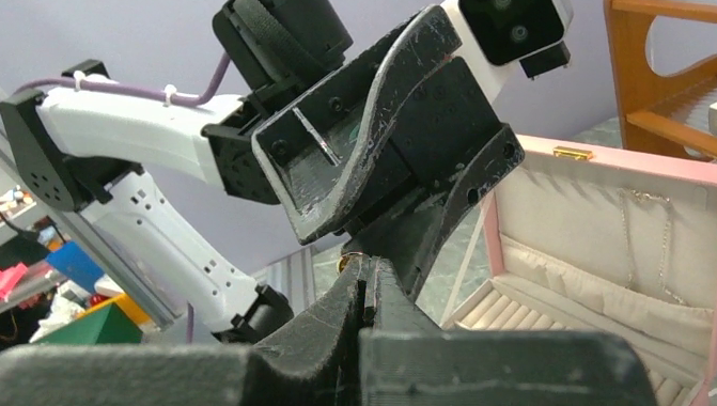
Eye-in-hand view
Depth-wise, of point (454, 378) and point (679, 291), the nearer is point (454, 378).
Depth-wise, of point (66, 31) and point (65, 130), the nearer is point (65, 130).
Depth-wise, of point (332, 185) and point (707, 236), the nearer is point (332, 185).
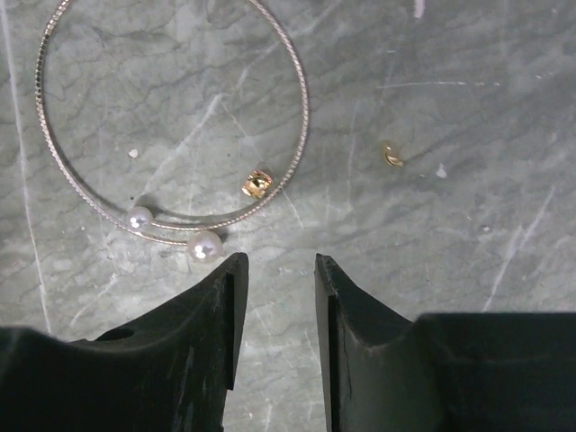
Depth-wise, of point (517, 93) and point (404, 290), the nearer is point (517, 93).
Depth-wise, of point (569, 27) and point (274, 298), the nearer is point (569, 27).
